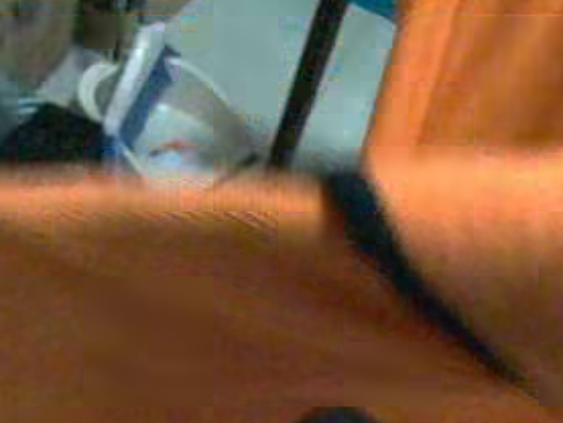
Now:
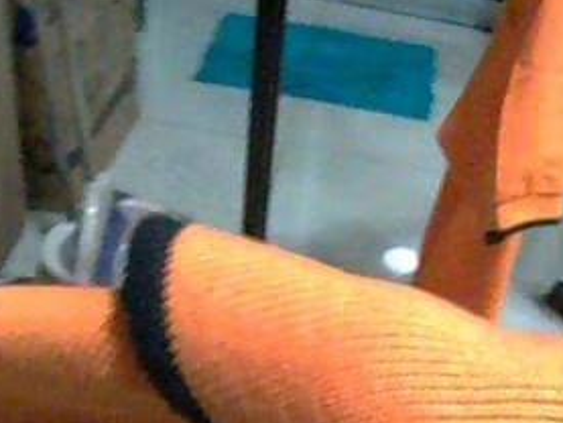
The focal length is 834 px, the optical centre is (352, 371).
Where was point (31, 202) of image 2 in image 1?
[78, 33]
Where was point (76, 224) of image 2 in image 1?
[118, 68]
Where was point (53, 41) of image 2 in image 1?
out of view
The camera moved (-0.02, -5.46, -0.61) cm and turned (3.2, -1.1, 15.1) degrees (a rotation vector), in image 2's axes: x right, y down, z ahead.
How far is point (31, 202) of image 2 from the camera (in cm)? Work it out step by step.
Same point in image 1: (78, 33)
Lens distortion: small
Corrected for the turn = (78, 33) rotated by (-3.2, 1.1, -15.1) degrees = (30, 166)
Parallax in y = 166 - 202 = -36 px
Pixels from centre = 166 - 371 = -205 px
Depth = (focal length * move down - pixels from centre * move ahead) / parallax = (834 * (-5.46) - (-205) * (-0.61)) / (-36) = (-4553.64 - 125.05) / (-36) = -4678.69 / (-36) = 130.0 cm
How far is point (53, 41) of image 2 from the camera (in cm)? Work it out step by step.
Same point in image 1: out of view, so can't triangulate
Depth ~ 103.1 cm
